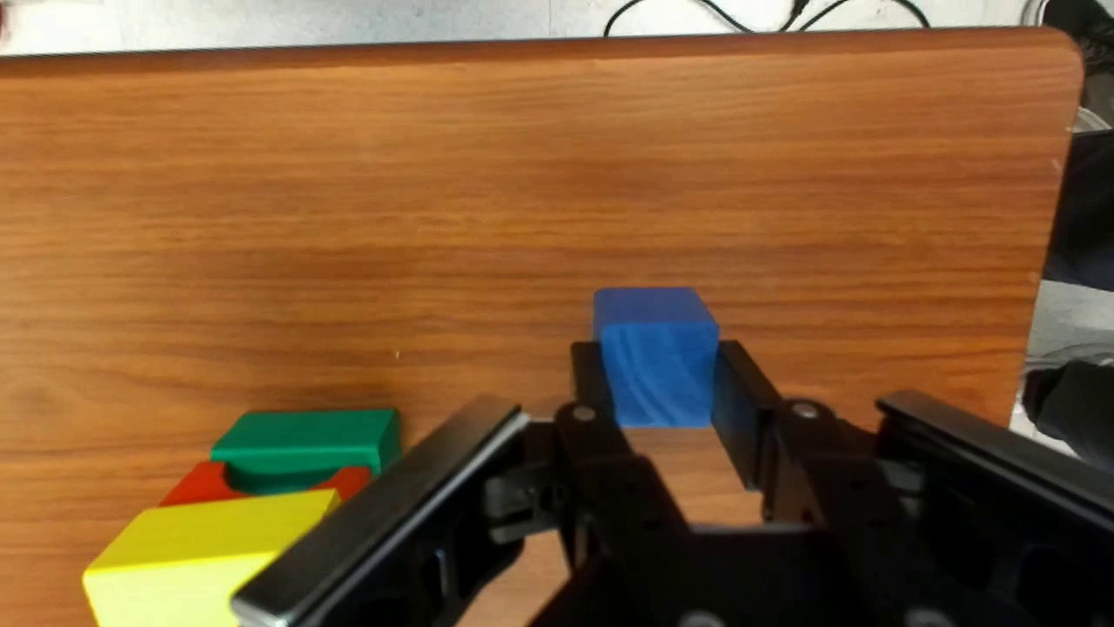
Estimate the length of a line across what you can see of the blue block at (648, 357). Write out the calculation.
Actual size ~ 2.8 cm
Edge pixels: (603, 357), (715, 357)
Size in pixels = 715 - 603 = 112 px
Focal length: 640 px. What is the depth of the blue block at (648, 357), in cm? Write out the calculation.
Distance = focal length * actual size / size in pixels = 640 * 2.8 / 112 = 16.0 cm
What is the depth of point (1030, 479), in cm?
10.5
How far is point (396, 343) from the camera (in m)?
0.238
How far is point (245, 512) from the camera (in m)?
0.179
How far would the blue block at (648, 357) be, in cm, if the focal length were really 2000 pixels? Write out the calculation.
Distance = focal length * actual size / size in pixels = 2000 * 2.8 / 112 = 50.0 cm
